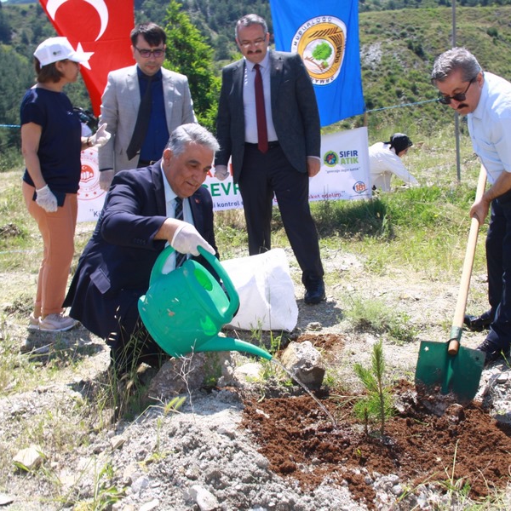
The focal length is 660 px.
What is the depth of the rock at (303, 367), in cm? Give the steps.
Edge pixels: (282, 351), (321, 386)
Real span ~ 25.8 cm
Apparent span = sqrt((321 - 282)**2 + (386 - 351)**2) = 52 px
Depth = focal length * real span / apparent span = 660 * 25.8 / 52 = 327.5 cm
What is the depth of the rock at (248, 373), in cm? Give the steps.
Edge pixels: (234, 372), (261, 372)
Real span ~ 13.8 cm
Apparent span = 261 - 234 = 27 px
Depth = focal length * real span / apparent span = 660 * 13.8 / 27 = 337.3 cm
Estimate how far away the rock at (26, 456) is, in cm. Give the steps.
Edge pixels: (14, 465), (43, 452)
Real span ~ 13.6 cm
Apparent span = sqrt((43 - 14)**2 + (465 - 452)**2) = 32 px
Depth = focal length * real span / apparent span = 660 * 13.6 / 32 = 280.5 cm
